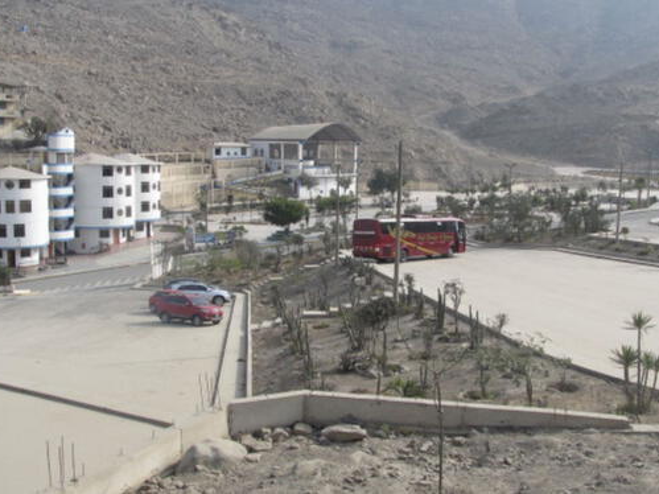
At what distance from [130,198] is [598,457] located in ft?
145

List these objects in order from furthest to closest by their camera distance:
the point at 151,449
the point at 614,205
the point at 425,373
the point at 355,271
the point at 614,205, the point at 355,271, the point at 425,373, the point at 151,449

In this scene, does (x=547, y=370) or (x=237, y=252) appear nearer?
(x=547, y=370)

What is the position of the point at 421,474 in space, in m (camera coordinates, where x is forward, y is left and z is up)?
(11.04, -1.19, -2.93)

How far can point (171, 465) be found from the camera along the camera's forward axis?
12138mm

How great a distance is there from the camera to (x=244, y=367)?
703 inches

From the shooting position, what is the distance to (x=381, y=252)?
32.2m

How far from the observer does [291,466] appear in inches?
455

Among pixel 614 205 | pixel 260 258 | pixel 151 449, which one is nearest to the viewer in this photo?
pixel 151 449

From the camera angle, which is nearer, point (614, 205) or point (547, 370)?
point (547, 370)

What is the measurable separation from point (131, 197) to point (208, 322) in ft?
99.4

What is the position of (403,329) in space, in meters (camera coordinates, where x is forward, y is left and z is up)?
(19.47, -1.67, -1.87)

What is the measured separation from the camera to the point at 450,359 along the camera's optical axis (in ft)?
53.2

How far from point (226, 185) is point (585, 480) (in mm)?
65347

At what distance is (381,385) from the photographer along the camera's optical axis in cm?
1474

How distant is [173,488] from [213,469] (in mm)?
658

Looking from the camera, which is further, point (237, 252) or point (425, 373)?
point (237, 252)

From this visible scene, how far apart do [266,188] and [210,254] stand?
36.8m

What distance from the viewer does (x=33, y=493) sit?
11.1 meters

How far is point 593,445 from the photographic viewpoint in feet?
37.6

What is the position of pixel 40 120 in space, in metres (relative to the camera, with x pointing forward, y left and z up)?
(66.88, 22.11, 9.65)

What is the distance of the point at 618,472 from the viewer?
10.4m

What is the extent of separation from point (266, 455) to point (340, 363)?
4.23 meters
